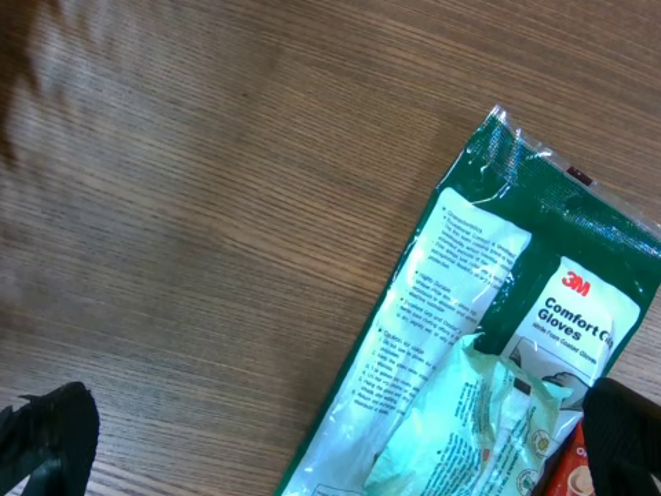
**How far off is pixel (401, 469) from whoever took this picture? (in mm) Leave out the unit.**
206

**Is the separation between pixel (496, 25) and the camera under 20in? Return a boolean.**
True

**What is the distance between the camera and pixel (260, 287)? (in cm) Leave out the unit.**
22.8

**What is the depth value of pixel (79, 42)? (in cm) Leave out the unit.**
21.7

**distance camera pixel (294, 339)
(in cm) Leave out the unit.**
23.0

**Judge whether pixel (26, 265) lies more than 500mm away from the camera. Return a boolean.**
False

